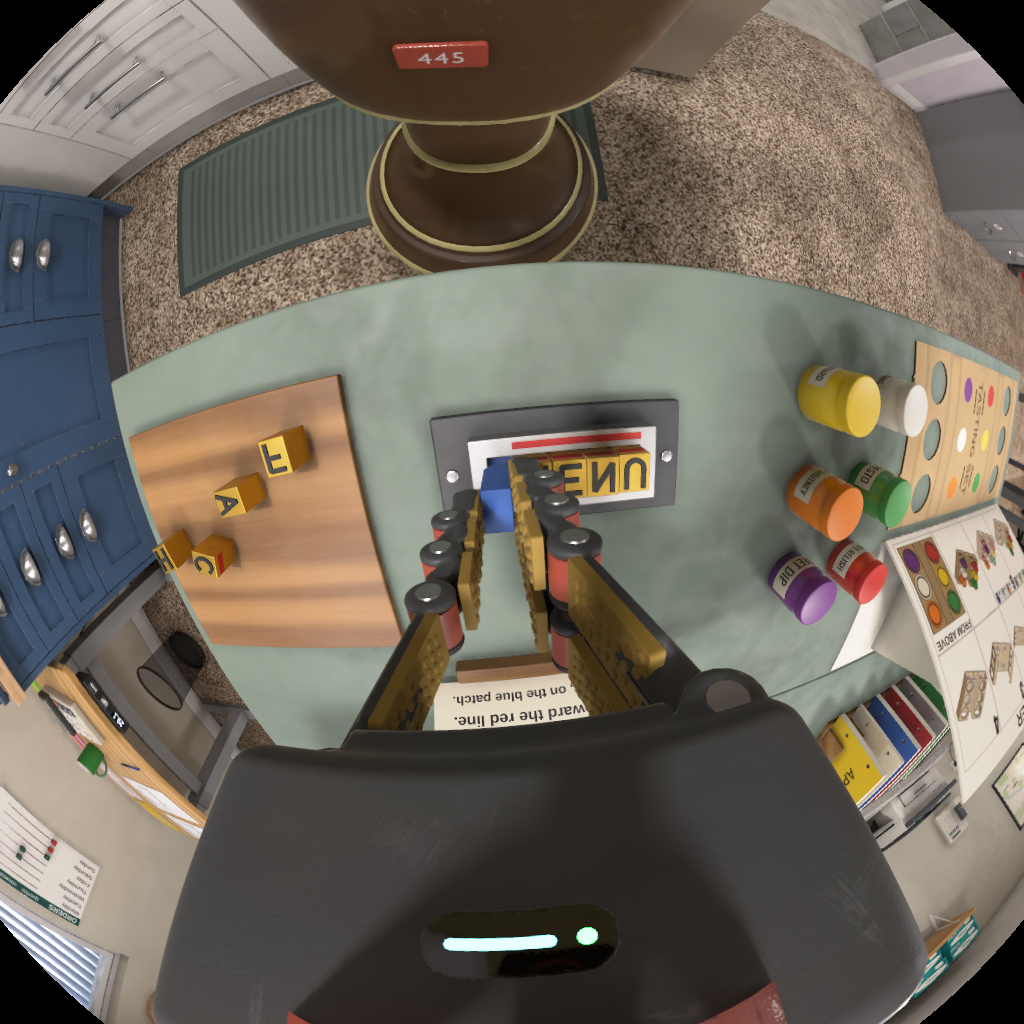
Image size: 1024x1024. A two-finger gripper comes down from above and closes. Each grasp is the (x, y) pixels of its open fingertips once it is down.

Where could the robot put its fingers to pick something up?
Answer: [[773, 611], [820, 554]]

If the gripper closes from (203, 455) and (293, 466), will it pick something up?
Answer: No

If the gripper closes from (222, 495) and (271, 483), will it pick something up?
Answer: Yes

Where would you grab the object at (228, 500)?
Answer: [[235, 440], [259, 536]]

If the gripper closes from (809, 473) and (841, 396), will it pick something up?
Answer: No

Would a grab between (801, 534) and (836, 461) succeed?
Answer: Yes

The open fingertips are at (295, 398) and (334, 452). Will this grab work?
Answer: No

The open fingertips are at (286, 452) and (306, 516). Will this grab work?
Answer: No

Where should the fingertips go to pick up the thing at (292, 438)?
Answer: [[273, 421], [312, 472]]

